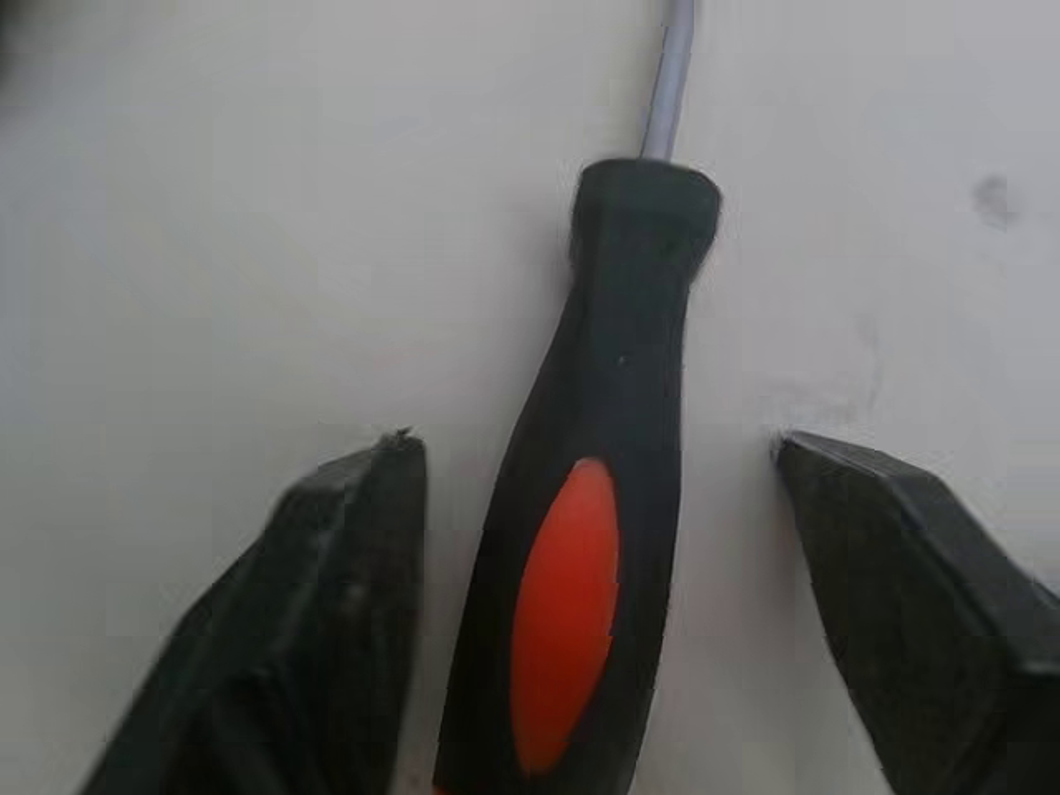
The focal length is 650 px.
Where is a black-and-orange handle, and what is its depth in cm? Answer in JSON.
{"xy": [580, 630], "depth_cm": 7.3}
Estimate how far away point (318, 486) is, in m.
0.074
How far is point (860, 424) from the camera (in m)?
0.102
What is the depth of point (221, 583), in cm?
6.2
